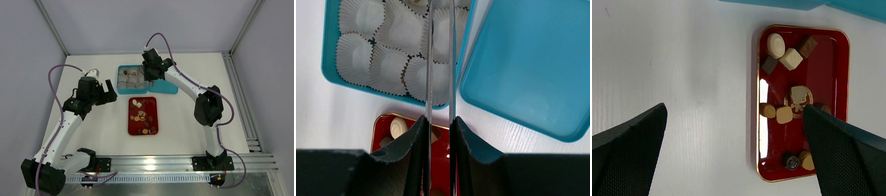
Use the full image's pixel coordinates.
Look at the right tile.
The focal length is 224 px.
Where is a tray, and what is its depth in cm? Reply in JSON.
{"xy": [832, 75], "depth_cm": 38.3}
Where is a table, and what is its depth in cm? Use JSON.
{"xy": [642, 48], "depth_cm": 29.0}
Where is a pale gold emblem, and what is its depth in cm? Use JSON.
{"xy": [800, 98], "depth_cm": 35.1}
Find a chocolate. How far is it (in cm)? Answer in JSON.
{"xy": [791, 59], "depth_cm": 34.0}
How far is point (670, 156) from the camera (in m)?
0.309
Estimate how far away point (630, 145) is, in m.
0.099
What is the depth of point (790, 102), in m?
0.359
